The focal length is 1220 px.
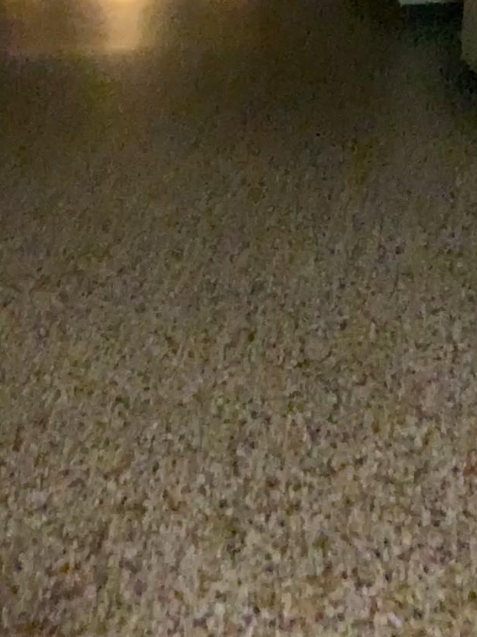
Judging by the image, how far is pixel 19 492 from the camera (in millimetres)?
2456

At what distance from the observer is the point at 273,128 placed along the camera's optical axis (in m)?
4.56

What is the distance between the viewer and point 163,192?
13.0ft

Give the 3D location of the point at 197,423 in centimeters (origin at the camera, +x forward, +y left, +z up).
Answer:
(270, 9, -23)

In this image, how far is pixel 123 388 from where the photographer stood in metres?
2.84

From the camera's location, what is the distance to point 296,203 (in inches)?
152

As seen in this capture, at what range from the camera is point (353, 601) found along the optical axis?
2146 mm

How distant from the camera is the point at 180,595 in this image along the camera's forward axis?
216 cm

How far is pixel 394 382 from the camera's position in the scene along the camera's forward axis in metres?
2.84

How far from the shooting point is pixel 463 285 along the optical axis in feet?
10.8
